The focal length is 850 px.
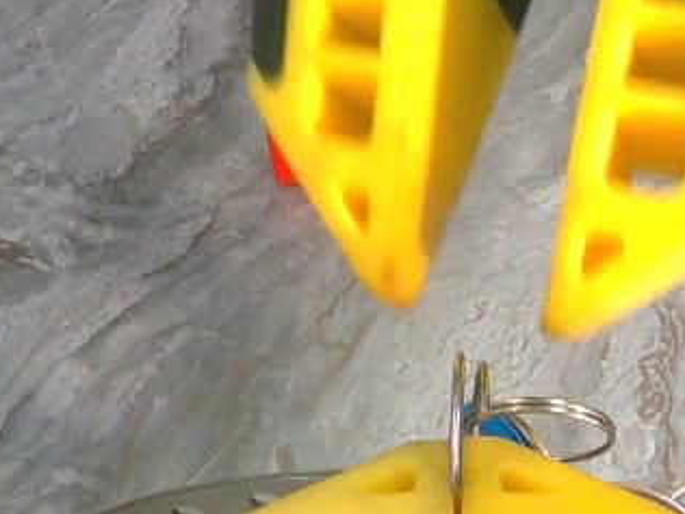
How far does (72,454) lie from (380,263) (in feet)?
0.673

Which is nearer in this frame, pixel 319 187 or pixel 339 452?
pixel 319 187

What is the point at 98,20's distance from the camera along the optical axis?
1.692ft

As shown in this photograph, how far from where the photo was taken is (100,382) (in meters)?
0.313

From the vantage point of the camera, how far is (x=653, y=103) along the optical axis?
0.099 m

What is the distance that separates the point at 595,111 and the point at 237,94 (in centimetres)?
35.1

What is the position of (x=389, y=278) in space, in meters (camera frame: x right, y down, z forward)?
(0.007, 0.003, 0.121)

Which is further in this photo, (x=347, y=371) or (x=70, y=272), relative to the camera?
(x=70, y=272)

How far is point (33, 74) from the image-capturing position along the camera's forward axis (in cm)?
47.5

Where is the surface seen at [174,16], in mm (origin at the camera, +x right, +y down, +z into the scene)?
(-99, -143, 507)

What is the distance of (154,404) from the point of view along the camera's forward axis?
0.992 ft

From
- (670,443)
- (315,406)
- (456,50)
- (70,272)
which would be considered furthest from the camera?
(70,272)

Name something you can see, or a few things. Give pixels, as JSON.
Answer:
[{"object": "small split ring", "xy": [460, 397]}]

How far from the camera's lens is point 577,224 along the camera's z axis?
0.349ft

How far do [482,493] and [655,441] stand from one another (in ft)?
0.680

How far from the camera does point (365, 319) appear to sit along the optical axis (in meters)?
0.317

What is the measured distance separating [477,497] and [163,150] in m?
0.352

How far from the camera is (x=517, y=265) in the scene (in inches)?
12.81
